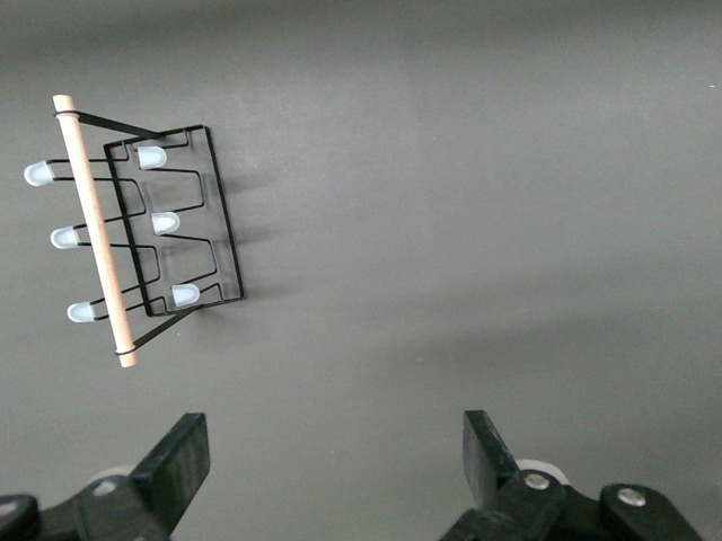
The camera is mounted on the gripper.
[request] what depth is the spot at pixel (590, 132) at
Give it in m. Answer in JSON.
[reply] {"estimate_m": 0.548}
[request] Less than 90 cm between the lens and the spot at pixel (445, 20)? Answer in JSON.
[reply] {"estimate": true}
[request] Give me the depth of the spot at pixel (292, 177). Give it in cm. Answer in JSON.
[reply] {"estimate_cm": 55.9}
